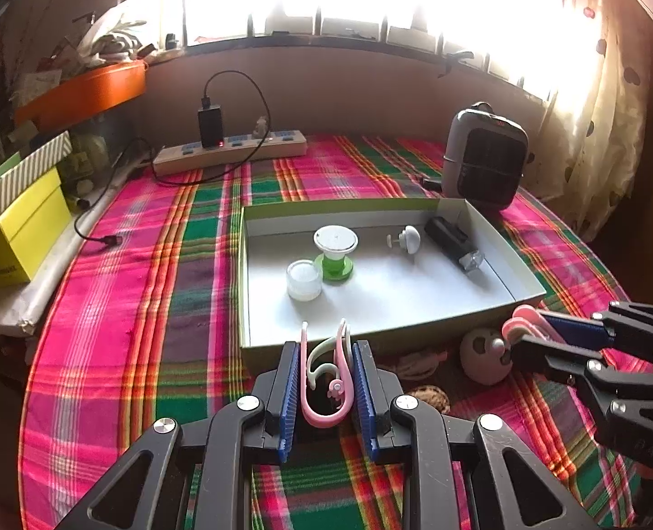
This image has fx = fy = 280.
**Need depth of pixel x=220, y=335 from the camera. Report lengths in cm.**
Estimated at 18.1 cm.

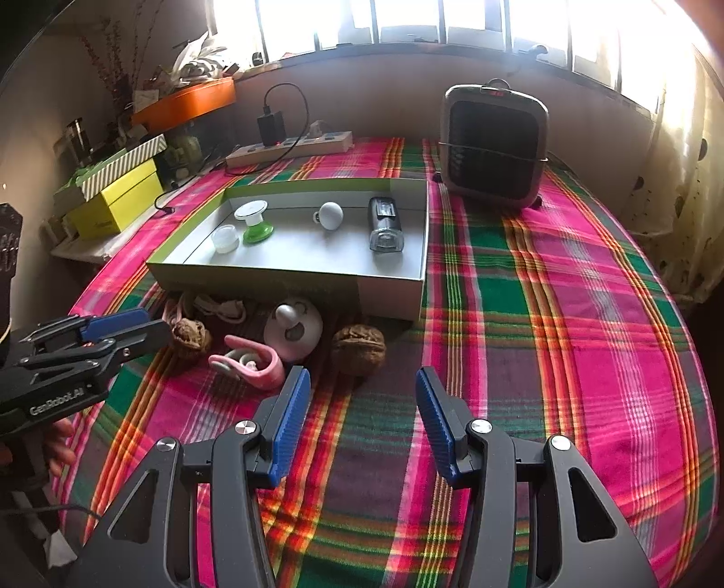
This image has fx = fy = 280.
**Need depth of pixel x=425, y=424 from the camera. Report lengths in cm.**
Estimated at 9.6 cm.

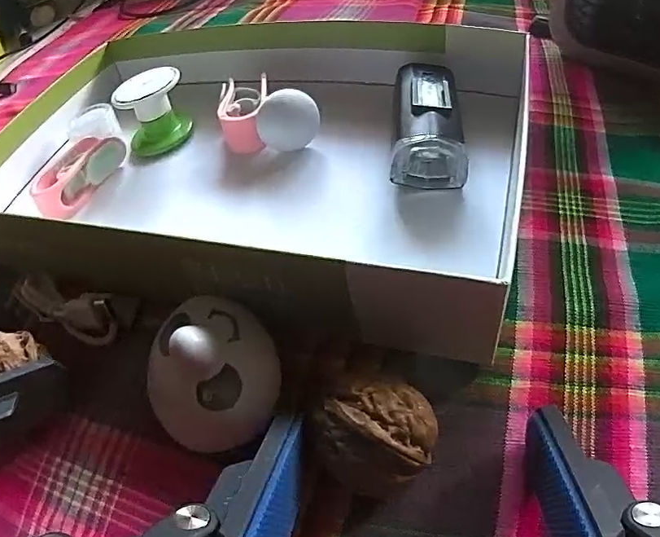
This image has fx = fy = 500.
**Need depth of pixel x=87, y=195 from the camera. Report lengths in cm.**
Estimated at 20.9 cm.

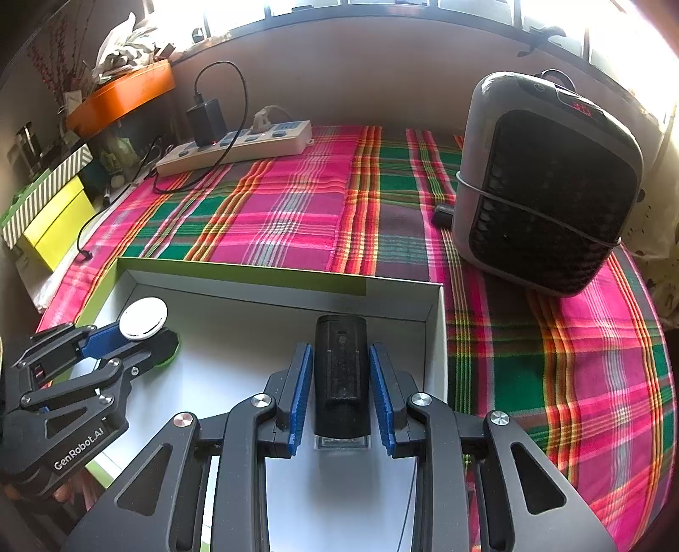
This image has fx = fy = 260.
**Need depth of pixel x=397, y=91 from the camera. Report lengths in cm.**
Estimated at 32.1 cm.

